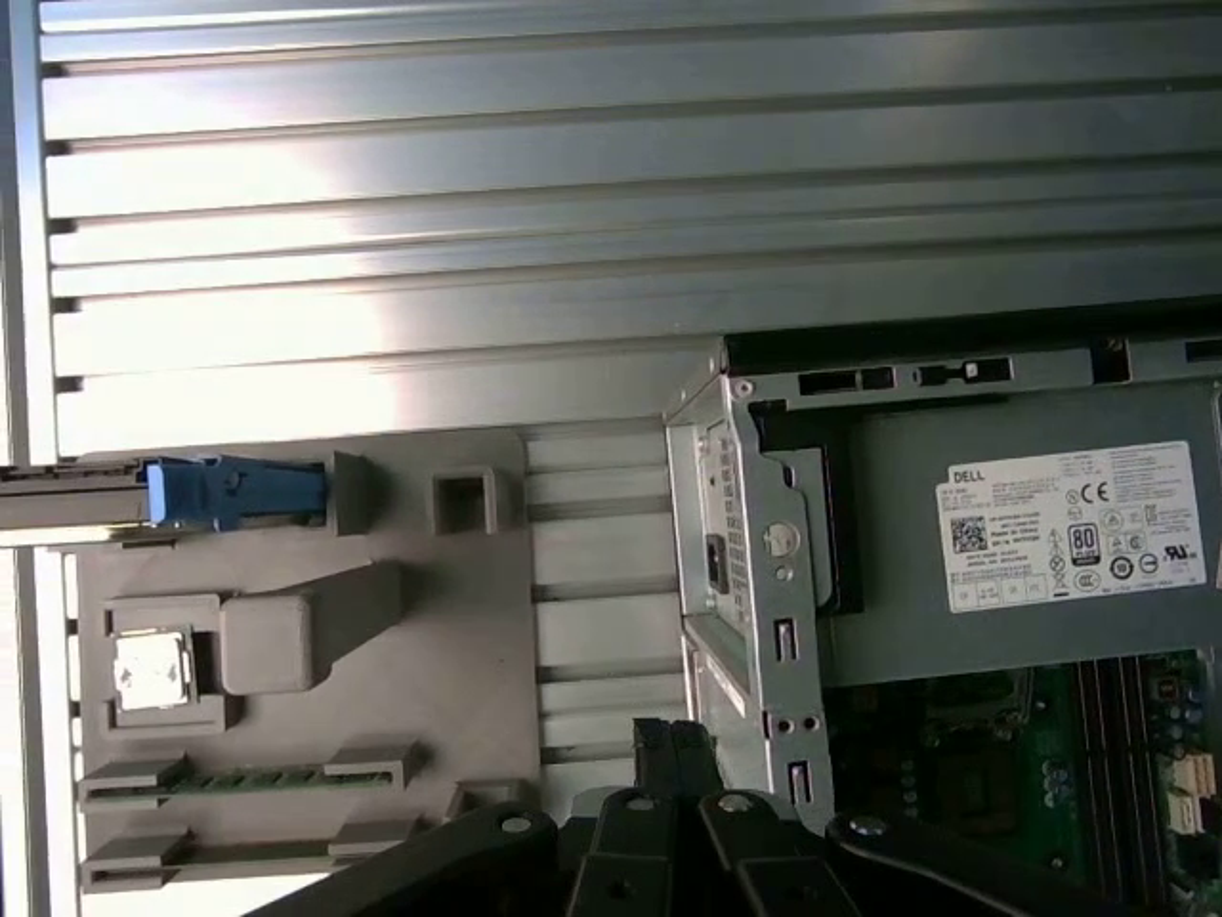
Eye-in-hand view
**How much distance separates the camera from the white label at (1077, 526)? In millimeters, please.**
219 mm.

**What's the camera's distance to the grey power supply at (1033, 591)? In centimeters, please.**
21.8 cm.

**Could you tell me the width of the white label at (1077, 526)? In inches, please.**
1.7 in.

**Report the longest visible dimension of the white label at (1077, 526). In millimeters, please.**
77 mm.

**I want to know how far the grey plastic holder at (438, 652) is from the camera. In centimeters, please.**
36.4 cm.

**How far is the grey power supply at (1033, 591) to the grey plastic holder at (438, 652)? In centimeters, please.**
25.8 cm.

